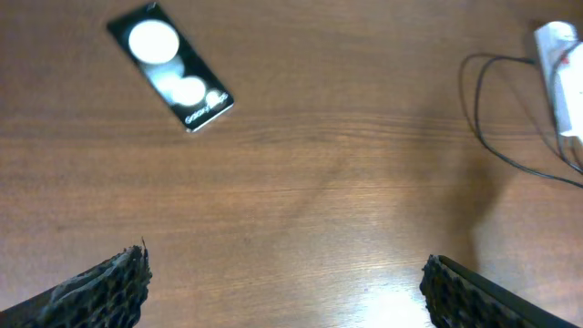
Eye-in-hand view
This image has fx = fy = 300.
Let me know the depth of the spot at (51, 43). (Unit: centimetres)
33.3

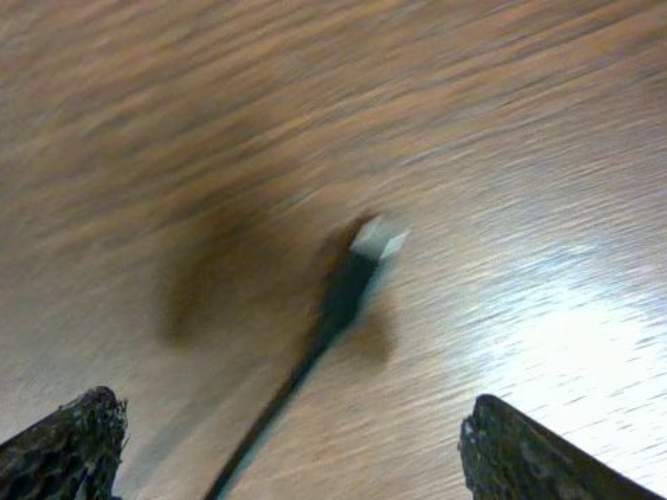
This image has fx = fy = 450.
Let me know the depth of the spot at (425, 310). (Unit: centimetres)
11.8

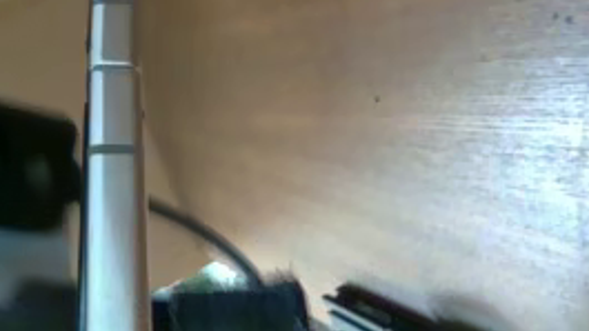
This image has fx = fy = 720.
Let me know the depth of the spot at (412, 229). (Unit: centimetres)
47.3

